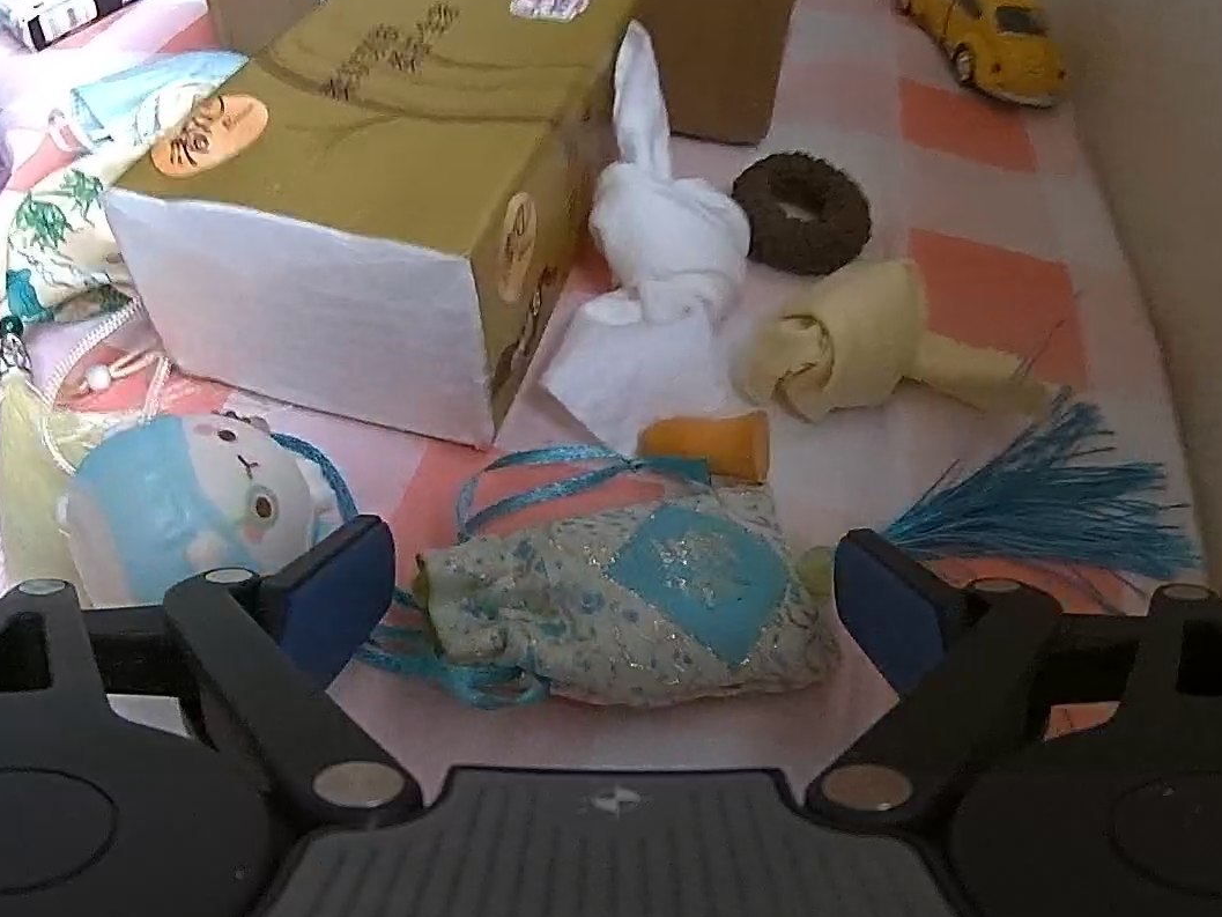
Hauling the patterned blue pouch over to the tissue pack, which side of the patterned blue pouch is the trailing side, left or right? Right
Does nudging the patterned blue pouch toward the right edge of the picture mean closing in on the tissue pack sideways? No
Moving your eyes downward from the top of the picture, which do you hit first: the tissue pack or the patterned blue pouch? The tissue pack
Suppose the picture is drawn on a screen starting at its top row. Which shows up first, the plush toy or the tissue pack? The tissue pack
